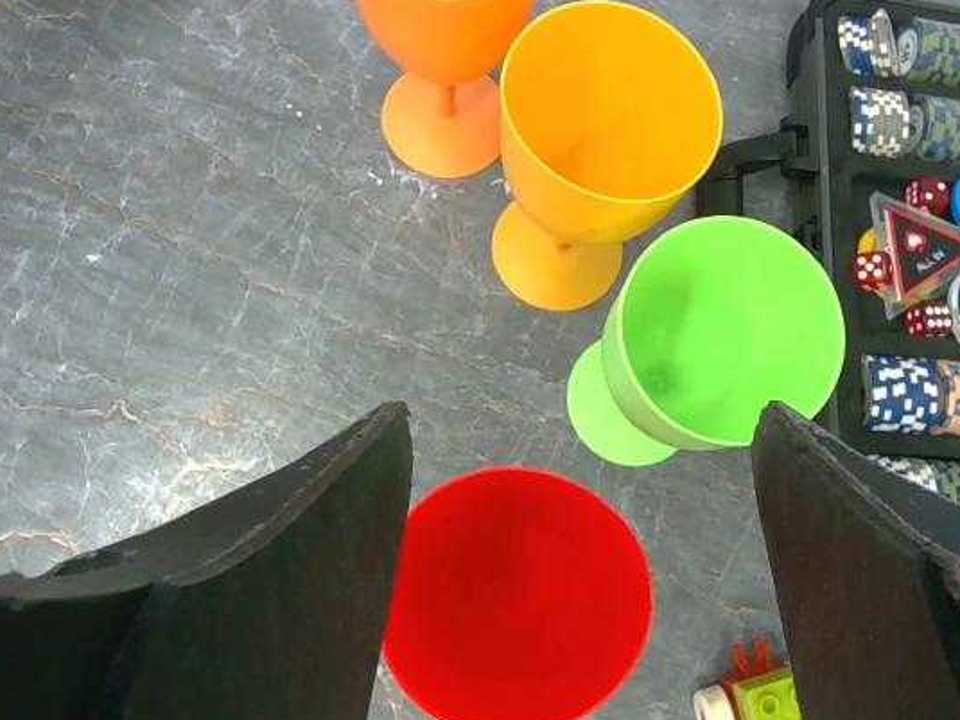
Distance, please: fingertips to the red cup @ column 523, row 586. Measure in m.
0.139 m
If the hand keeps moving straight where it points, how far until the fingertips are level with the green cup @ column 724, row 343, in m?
0.123 m
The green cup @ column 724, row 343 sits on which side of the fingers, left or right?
Right
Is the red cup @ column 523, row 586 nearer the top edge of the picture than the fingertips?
No
